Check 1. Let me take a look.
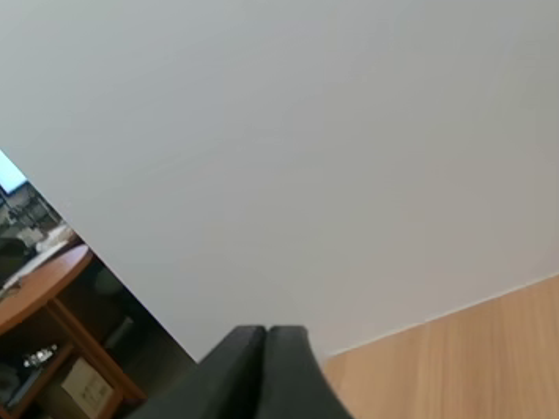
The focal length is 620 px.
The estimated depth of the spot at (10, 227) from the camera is 2.975 meters.
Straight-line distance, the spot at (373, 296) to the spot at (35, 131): 0.350 meters.
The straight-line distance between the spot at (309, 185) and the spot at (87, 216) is 0.226 meters.
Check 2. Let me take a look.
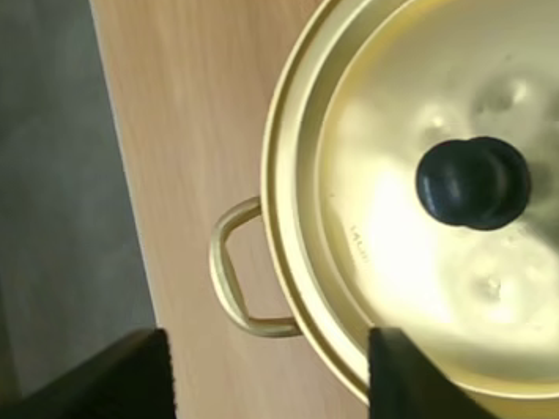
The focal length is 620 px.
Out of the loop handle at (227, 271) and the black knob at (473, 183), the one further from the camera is the loop handle.
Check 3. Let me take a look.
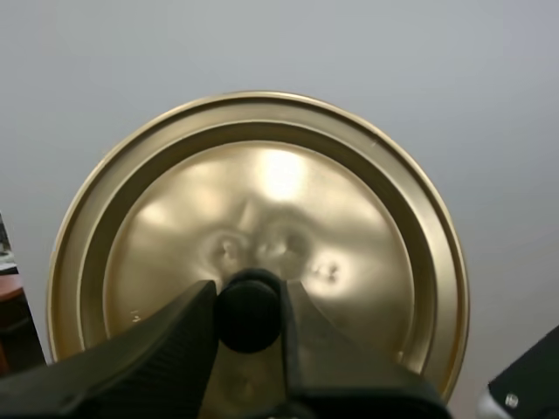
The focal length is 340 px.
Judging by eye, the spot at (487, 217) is 0.449 meters from the camera.
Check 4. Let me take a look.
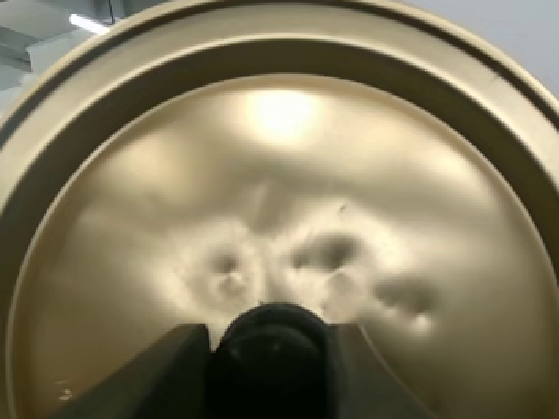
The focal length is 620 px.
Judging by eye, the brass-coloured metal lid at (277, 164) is 0.155 meters from the camera.
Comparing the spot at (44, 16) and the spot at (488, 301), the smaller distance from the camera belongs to the spot at (488, 301).
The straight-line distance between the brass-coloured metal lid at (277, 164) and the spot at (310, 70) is 0.027 meters.
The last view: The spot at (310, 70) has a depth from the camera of 0.159 meters.
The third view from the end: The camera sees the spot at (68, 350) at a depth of 1.586 meters.
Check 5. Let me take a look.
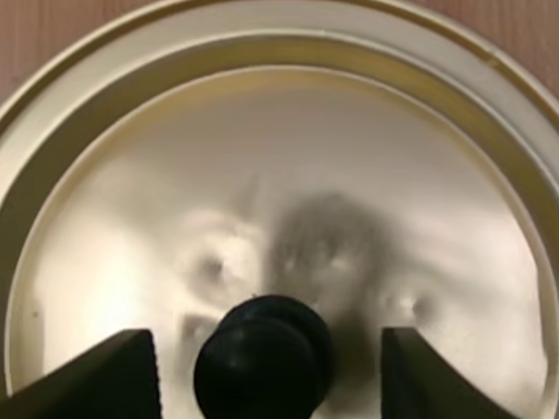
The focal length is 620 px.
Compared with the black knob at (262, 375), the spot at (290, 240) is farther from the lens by 0.035 meters.
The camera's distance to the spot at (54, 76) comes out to 0.153 meters.
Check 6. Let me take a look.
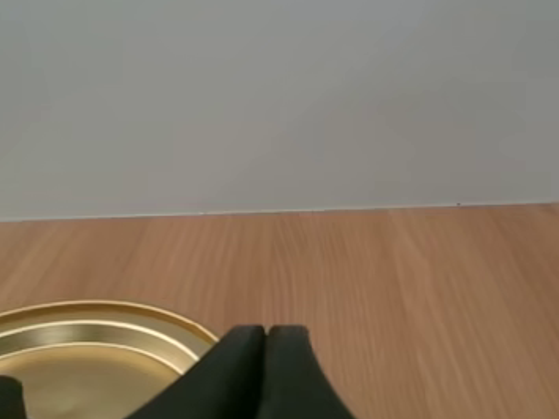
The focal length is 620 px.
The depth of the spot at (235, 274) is 0.441 meters.
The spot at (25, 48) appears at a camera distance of 0.456 meters.
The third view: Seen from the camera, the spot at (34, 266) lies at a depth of 0.498 meters.
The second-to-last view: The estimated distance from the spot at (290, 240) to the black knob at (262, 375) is 0.042 meters.
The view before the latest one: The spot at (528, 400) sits 0.133 meters from the camera.
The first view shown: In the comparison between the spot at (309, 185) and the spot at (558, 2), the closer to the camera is the spot at (558, 2).
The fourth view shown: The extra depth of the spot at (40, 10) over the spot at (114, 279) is 4.445 meters.
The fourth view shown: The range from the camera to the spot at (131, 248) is 0.159 meters.
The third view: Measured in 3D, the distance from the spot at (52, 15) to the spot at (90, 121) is 0.138 meters.
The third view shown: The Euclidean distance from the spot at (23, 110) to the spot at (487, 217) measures 0.646 meters.
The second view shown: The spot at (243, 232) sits 0.345 meters from the camera.
